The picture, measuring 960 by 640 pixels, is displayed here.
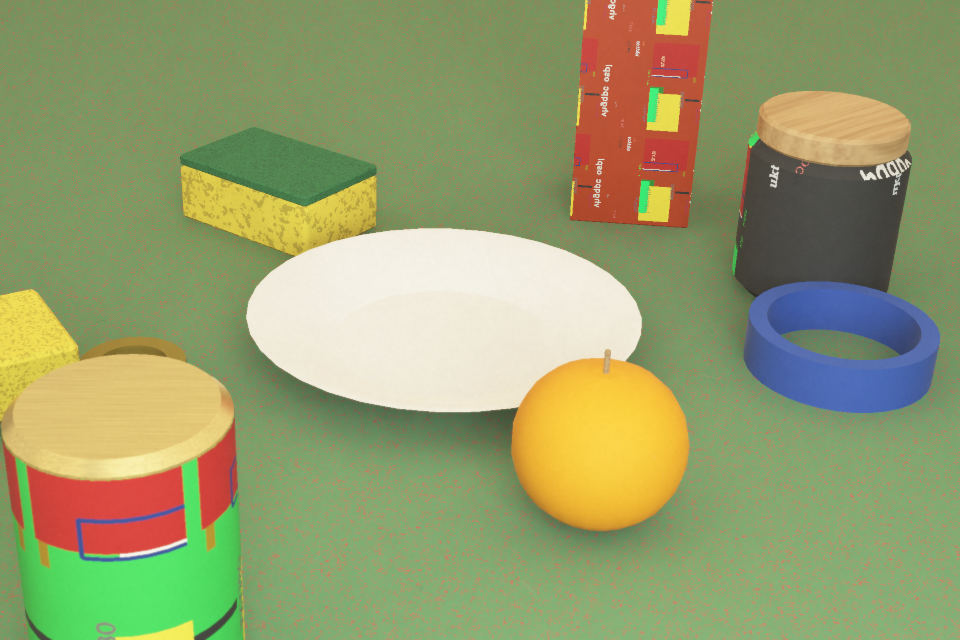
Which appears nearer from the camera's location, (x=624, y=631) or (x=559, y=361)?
(x=624, y=631)

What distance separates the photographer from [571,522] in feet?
1.950

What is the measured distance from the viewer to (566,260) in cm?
79.6

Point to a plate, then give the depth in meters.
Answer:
(438, 317), 0.767 meters

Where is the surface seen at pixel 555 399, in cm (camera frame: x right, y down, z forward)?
(3.0, 3.2, 58.6)

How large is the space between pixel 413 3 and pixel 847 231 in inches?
25.07

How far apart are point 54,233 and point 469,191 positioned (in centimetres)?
25.4

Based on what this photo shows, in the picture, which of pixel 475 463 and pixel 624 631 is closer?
pixel 624 631

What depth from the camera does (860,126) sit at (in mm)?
765

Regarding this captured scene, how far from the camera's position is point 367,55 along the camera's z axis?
1165 millimetres

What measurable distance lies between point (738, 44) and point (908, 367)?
587 millimetres

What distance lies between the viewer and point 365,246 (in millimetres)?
806

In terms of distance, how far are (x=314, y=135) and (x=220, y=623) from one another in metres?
0.557

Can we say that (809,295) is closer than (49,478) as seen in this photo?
No

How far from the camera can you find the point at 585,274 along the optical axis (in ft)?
2.573

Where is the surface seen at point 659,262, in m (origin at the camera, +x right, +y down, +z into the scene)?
(0.103, -0.033, 0.846)

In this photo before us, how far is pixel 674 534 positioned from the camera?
612 mm

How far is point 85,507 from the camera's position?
45.2 cm
